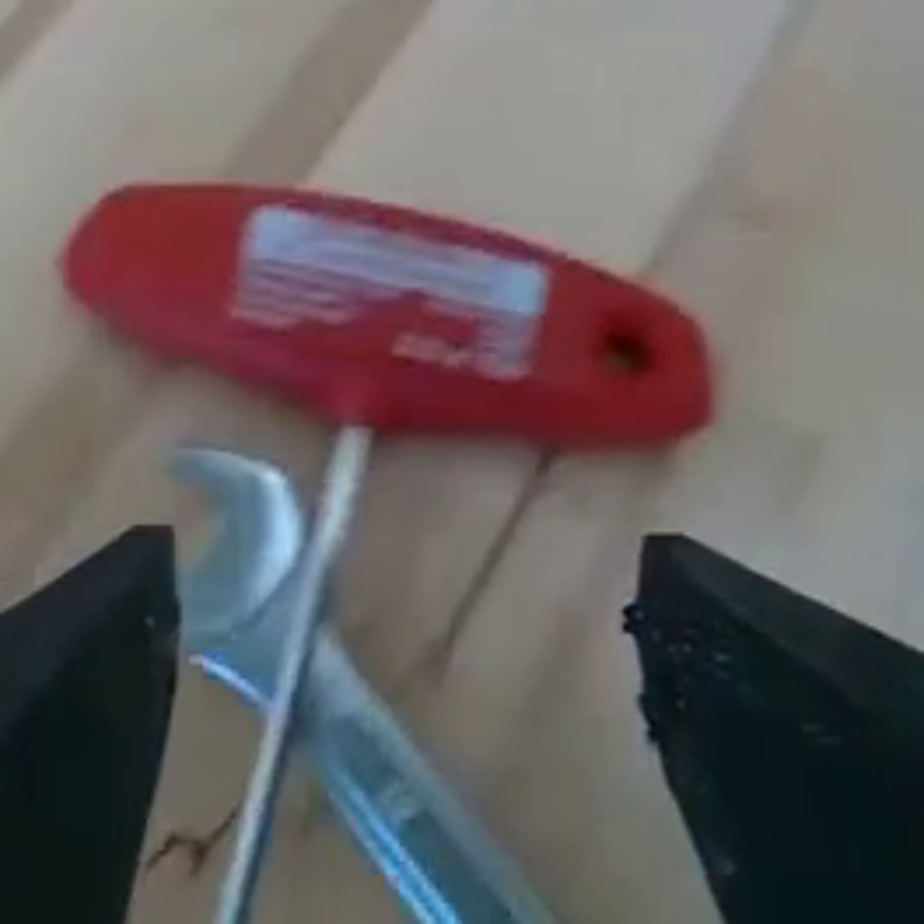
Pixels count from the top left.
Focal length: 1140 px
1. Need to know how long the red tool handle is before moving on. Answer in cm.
~7.8 cm.
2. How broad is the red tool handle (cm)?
~2.6 cm.
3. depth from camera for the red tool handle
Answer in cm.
~13.0 cm.
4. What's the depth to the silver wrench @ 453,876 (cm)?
~12.2 cm.
